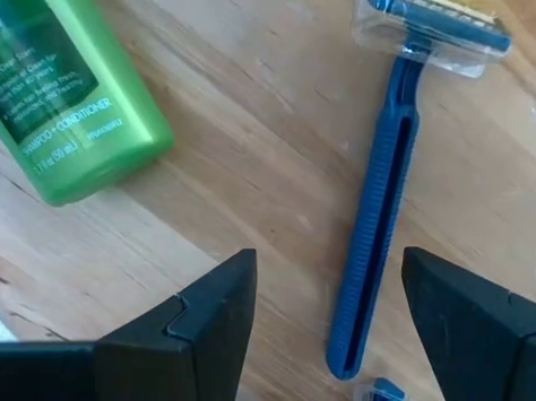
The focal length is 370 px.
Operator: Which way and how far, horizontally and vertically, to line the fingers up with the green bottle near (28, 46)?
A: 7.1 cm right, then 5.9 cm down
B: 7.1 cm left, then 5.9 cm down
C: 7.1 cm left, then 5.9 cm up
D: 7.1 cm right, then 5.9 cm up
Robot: C
